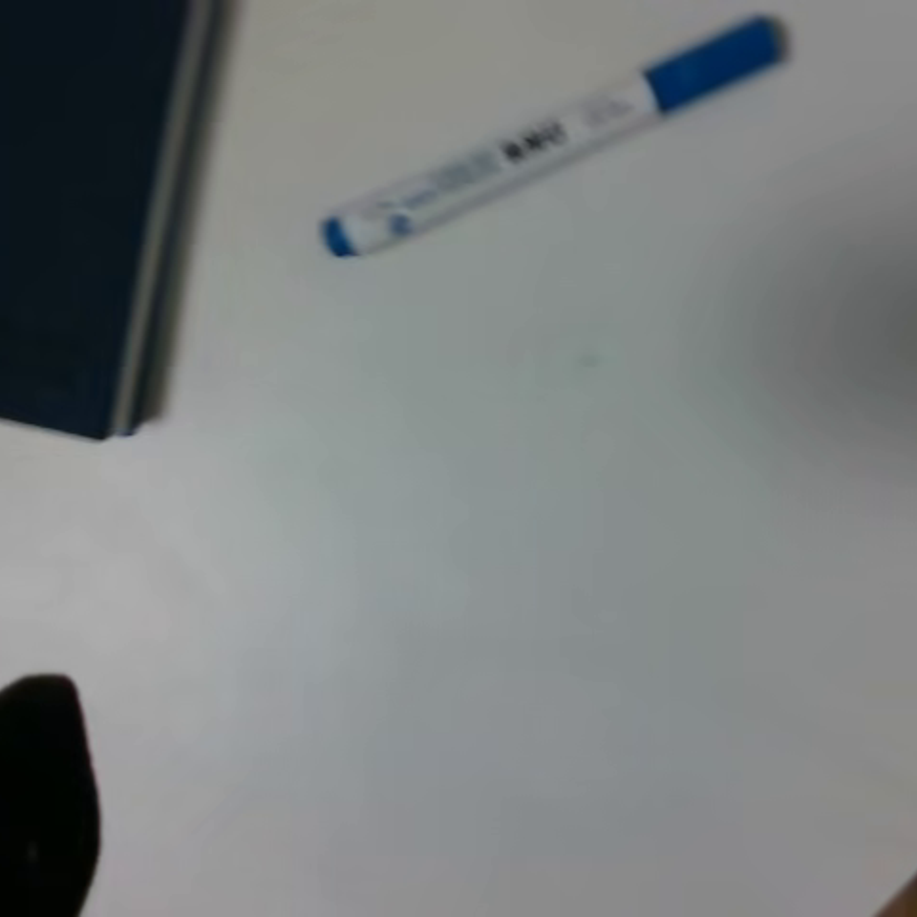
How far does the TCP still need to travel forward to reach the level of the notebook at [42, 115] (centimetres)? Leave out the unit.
26.8

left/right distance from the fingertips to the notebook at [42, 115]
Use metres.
0.143 left

